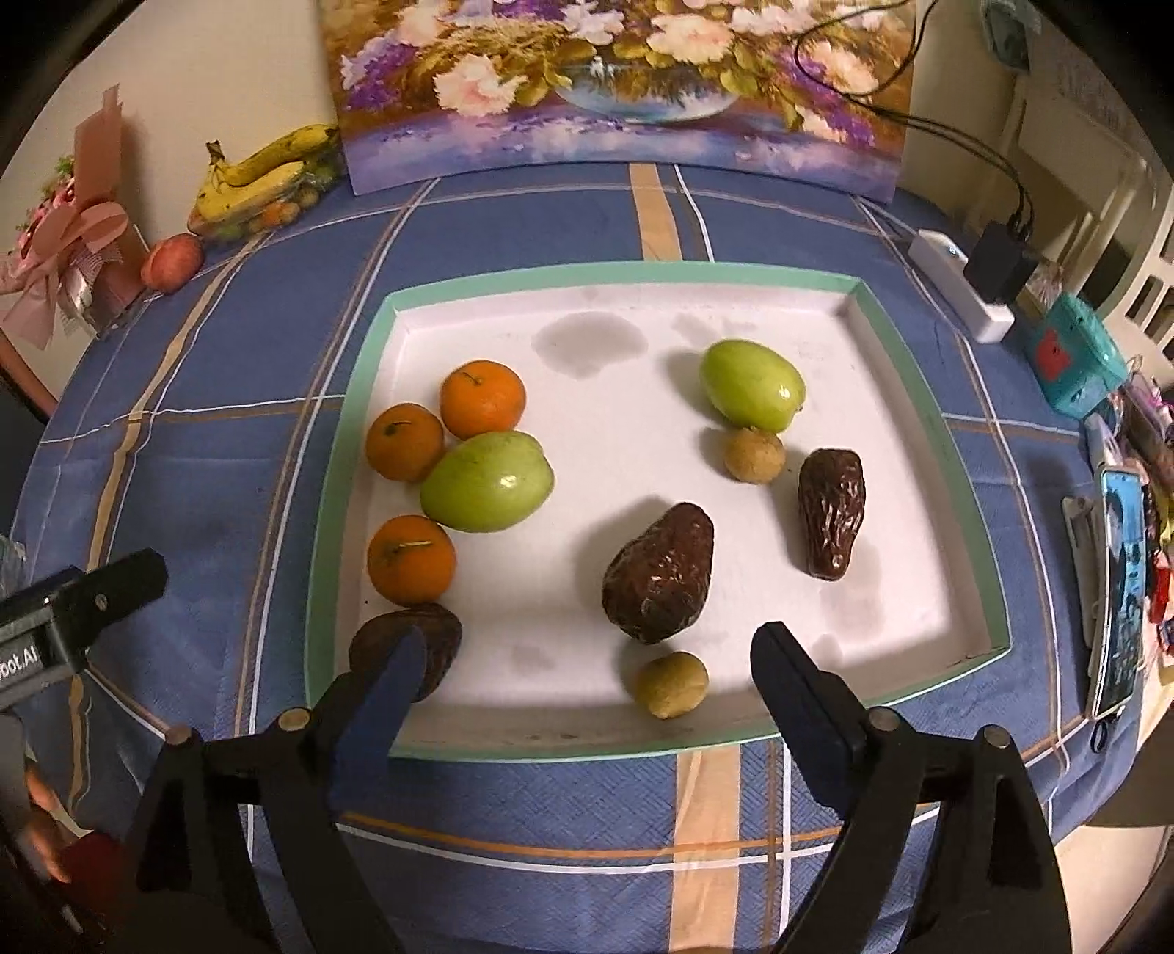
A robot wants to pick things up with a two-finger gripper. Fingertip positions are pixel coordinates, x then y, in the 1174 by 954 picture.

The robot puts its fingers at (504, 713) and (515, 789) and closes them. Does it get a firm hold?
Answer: Yes

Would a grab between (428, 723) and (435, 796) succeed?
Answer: No

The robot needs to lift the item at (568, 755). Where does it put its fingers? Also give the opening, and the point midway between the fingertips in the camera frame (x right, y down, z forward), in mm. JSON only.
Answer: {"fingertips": [[572, 717], [577, 783]], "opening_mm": 25, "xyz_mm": [-3, 88, 143]}

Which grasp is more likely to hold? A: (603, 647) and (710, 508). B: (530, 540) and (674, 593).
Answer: A

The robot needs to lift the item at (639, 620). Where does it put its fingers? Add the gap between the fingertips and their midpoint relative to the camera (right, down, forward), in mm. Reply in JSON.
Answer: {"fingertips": [[600, 538], [729, 614]], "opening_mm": 58, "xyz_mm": [31, 28, 169]}

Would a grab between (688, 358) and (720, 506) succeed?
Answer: No

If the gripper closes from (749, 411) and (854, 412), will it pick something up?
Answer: No

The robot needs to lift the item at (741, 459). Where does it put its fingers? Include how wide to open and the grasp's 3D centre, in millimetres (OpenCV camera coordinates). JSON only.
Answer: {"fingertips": [[693, 429], [809, 415]], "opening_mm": 61, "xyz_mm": [79, -38, 196]}

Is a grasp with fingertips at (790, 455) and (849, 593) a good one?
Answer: No

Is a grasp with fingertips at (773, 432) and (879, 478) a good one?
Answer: No

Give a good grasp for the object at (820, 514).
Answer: [[770, 511], [869, 534]]

